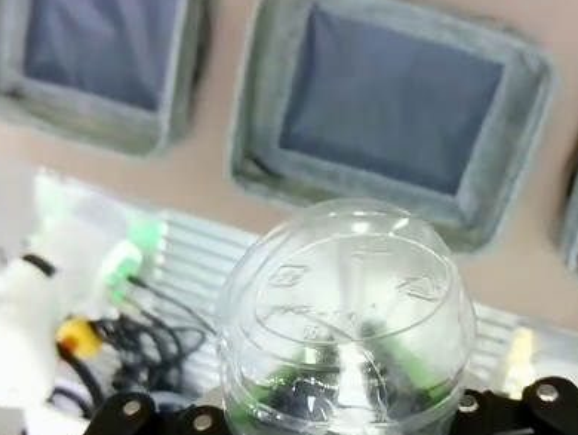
How far does the point at <33, 368> sit from the point at <307, 134>, in millimeters? -> Between the point at <307, 134> and the point at <33, 368>, the distance is 416 millimetres.
Of the point at <74, 55> and the point at <298, 257>, which is a longer way from the camera? -> Of the point at <74, 55> and the point at <298, 257>, the more remote from the camera is the point at <74, 55>.
Can you tell how far the point at <33, 368> is from the camera, in millimeters? -> The depth at the point at <33, 368> is 570 millimetres.
Pick the nearer of the point at <165, 276> and the point at <307, 134>. -> Looking at the point at <165, 276> and the point at <307, 134>, what sits nearer the lens is the point at <307, 134>.
How far into the scene is the point at <402, 137>, counting from the camera, in millimeters? -> From the viewpoint of this photo, the point at <402, 137> is 568 millimetres away.
For this image, determine the depth of the point at <28, 272>. Give it in millimeters. -> In camera coordinates, the point at <28, 272> has a depth of 689 millimetres.
